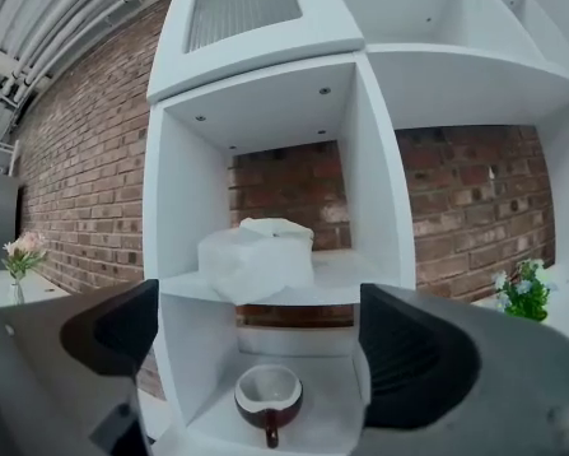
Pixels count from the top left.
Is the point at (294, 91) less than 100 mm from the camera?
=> no
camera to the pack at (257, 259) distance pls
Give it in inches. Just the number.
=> 6.9
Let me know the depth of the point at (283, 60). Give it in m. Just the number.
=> 0.167
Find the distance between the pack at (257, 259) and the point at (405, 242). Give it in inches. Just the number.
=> 5.2
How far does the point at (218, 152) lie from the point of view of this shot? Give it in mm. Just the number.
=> 357
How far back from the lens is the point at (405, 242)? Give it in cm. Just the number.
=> 16.2
